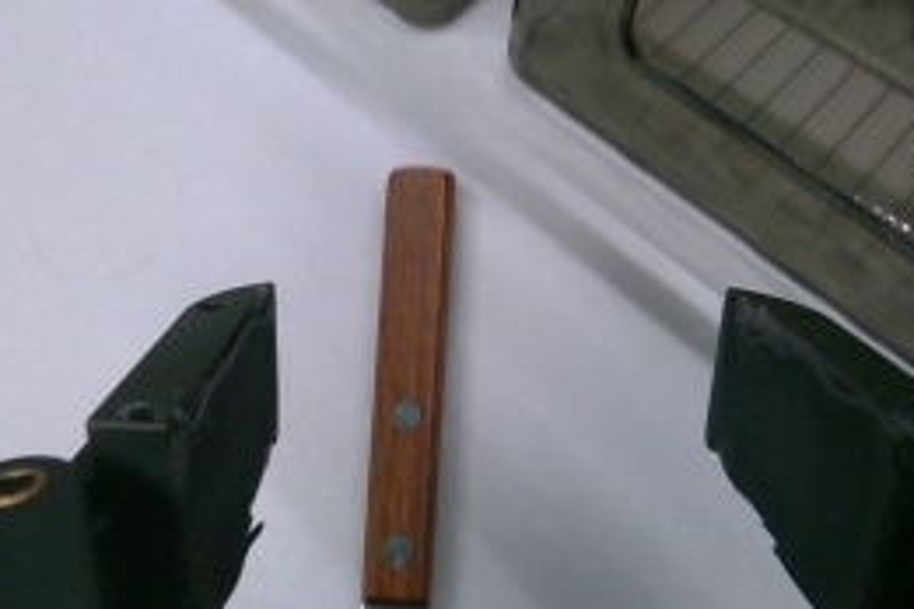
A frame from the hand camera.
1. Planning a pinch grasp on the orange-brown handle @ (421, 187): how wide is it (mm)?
Approximately 14mm.
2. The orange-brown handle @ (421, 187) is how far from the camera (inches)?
Approximately 7.1in.
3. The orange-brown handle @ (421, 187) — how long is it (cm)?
Approximately 9.7cm.
